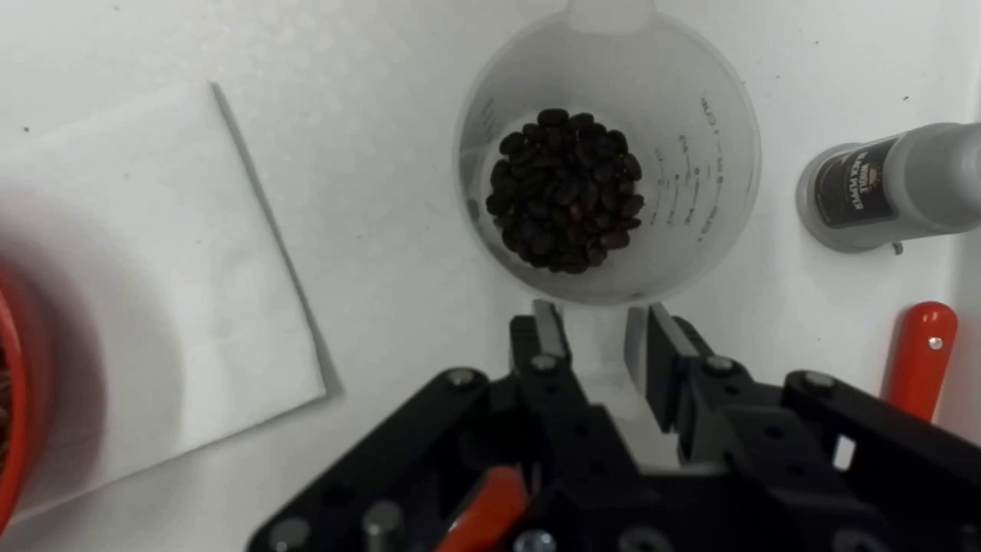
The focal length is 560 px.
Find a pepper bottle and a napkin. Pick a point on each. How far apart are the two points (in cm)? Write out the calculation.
Pepper bottle: at (858, 195), depth ≈ 21.5 cm
Napkin: at (185, 307), depth ≈ 23.6 cm
Gap across the image ≈ 27.3 cm
Depth gap = 23.6 − 21.5 = 2.1 cm
Total distance = √(gap across the image² + depth gap²) = √(27.3² + 2.1²) = 27.4 cm
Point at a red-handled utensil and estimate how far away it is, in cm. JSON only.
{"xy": [923, 353], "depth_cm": 24.0}
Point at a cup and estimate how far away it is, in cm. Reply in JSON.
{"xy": [693, 245], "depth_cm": 17.7}
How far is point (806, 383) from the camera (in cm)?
12.1
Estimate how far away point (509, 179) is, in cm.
21.6
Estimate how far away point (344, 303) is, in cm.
24.2
